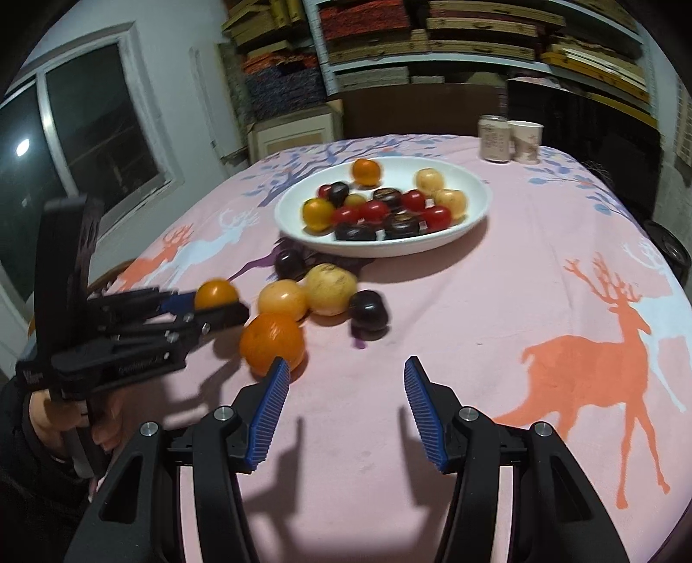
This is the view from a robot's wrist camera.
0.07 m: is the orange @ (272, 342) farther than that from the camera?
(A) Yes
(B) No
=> (A)
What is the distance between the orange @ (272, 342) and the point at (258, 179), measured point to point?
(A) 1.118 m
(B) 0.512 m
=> (B)
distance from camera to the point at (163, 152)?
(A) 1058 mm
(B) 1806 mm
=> (A)
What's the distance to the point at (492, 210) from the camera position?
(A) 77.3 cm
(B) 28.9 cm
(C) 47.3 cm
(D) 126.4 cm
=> (B)
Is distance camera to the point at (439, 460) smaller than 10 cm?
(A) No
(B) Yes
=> (B)
